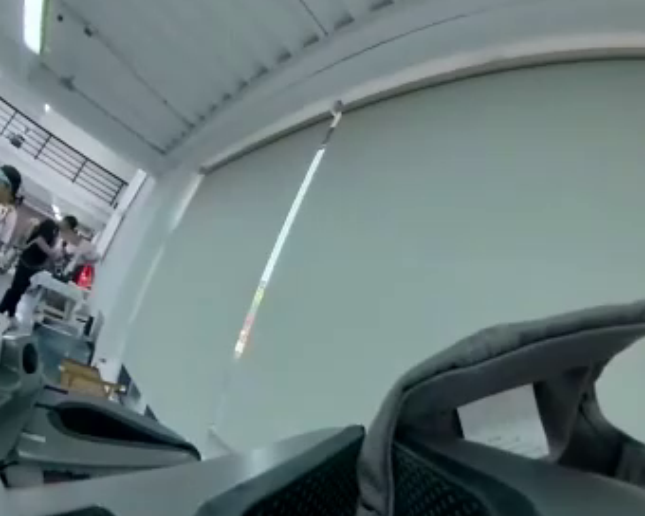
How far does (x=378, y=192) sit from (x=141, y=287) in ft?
7.471

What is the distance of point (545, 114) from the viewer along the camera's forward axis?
715 mm

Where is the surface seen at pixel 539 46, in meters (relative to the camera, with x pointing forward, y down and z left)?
(0.784, -0.847, -0.785)

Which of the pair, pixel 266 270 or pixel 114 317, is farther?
pixel 114 317

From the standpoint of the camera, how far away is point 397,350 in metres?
0.682

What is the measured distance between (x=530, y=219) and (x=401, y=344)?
0.467m

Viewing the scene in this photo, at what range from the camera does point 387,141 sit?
1122 mm

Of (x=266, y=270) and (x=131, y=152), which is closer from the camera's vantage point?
(x=266, y=270)

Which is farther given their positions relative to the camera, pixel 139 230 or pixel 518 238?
pixel 139 230

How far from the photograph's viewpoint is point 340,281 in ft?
3.026

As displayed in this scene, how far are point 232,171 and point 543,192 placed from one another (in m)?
2.044

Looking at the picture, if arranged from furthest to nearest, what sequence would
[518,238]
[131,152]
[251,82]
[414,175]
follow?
[131,152], [251,82], [414,175], [518,238]

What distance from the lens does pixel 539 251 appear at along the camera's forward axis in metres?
0.562

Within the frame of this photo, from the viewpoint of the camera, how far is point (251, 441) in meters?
0.845

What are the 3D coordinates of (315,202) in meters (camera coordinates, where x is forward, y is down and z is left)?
(1.227, -0.239, 0.030)

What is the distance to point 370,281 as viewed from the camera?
2.767 feet

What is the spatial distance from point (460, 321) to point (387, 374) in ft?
0.736

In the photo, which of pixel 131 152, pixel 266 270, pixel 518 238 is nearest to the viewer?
pixel 518 238

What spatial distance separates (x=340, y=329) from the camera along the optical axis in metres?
0.830

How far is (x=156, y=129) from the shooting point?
2909 mm

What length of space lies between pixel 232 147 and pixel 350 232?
1684 mm

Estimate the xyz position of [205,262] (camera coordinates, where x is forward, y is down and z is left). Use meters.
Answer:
(1.679, 0.021, 0.692)

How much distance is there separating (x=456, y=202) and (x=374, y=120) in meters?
0.698
